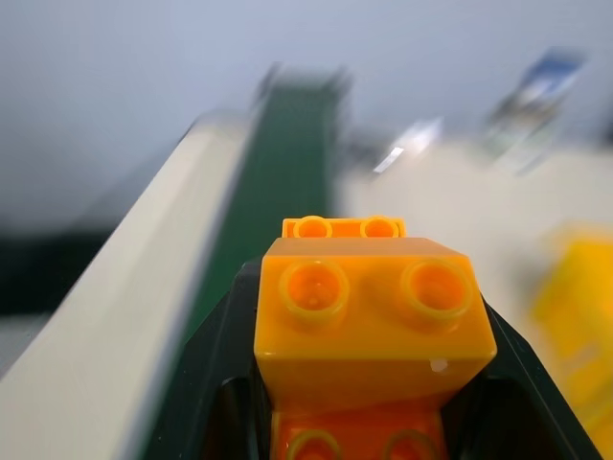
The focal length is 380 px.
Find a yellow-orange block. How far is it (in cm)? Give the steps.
Location: (371, 321)
Edges: (256, 326), (489, 326)
Apparent size = 489 - 256 = 233 px
Physical size: about 3.7 cm
Distance from the camera = focal length * physical size / apparent size = 380 * 3.7 / 233 = 6.0 cm
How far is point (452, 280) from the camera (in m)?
0.062
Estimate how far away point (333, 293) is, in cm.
6.2
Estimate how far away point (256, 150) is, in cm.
37.5
